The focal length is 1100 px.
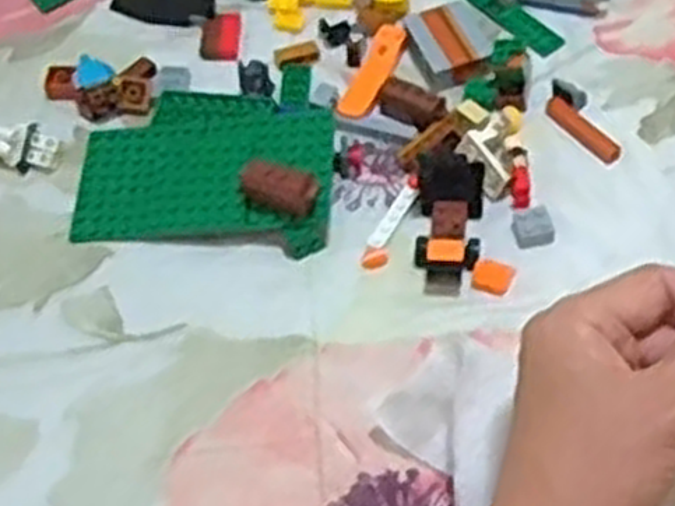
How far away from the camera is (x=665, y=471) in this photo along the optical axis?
32.8 cm

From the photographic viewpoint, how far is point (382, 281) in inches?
19.92

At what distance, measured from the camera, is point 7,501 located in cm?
45.5

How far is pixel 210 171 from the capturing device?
53.8 cm

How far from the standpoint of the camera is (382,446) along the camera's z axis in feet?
1.475

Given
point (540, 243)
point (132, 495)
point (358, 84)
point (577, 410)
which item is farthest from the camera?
point (358, 84)

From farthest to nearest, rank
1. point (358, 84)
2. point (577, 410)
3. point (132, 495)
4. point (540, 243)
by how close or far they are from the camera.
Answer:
point (358, 84) → point (540, 243) → point (132, 495) → point (577, 410)

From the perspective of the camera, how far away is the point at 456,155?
531 millimetres

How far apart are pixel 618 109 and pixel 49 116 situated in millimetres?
293

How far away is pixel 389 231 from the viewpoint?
1.720ft

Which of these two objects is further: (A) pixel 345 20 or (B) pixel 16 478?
(A) pixel 345 20

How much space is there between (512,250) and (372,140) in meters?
0.098

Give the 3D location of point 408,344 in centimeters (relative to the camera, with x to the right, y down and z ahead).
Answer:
(3.1, 3.9, 47.5)

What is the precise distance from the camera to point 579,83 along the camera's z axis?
0.572 metres

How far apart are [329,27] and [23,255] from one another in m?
0.207

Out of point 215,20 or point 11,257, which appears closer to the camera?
point 11,257

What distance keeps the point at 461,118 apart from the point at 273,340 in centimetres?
15.4

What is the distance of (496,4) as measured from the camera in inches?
23.88

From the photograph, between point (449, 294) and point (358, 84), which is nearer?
point (449, 294)

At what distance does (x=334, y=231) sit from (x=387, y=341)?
7.3cm

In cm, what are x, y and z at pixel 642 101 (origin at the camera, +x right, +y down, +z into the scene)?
(15.6, -7.8, 55.5)

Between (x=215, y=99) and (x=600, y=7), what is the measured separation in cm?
21.9

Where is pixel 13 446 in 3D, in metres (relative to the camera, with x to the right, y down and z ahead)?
(-0.135, 0.081, 0.470)
